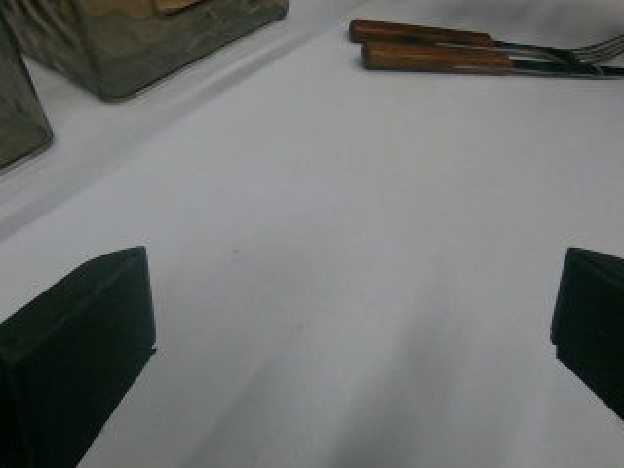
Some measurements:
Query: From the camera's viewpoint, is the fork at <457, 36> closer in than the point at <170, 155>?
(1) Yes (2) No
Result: (2) No
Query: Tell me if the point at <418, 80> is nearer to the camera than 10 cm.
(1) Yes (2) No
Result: (2) No
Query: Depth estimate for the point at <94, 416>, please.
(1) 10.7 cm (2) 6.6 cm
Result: (2) 6.6 cm
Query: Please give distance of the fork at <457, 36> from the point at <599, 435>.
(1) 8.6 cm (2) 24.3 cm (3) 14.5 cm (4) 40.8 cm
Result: (2) 24.3 cm
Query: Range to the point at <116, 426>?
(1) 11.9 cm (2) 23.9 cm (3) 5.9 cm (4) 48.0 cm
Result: (1) 11.9 cm
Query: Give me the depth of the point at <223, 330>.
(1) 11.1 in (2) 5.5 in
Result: (2) 5.5 in
